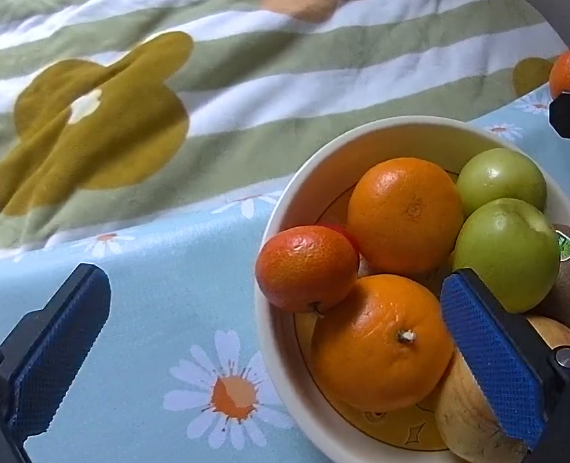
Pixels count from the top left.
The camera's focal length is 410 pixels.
| camera depth of pixel 378,85 | 52.5 centimetres |
| pixel 318,78 / pixel 472,459 distance | 47.4 centimetres |
| pixel 87,160 distance from viewpoint | 40.7 centimetres |
| pixel 471,64 distance from pixel 378,85 | 16.6 centimetres |
| pixel 224,421 minus pixel 362,333 depth | 2.9 centimetres |
| depth reading for pixel 471,64 | 54.2 centimetres |
